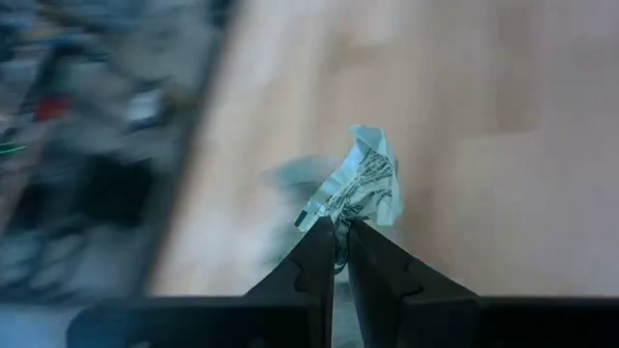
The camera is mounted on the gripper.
Q: Depth estimate for pixel column 551, row 277, please. Report lengths in centimeters. Leave out the unit.
A: 14.9
Q: I'd like to know how much farther pixel column 348, row 104 is than pixel column 604, row 178 from where the camera is. Report lengths in centimeters. Leave out the unit.
A: 12.0
Q: Estimate depth: pixel column 428, row 149. Report lengths in centimeters. Leave out the unit.
A: 21.0
Q: Less than 4 centimetres from the camera: is that where pixel column 324, row 247 is? Reply YES or NO.
A: NO
Q: Tell me which of pixel column 416, row 267 and pixel column 451, row 147 is more distant from the lens.
A: pixel column 451, row 147
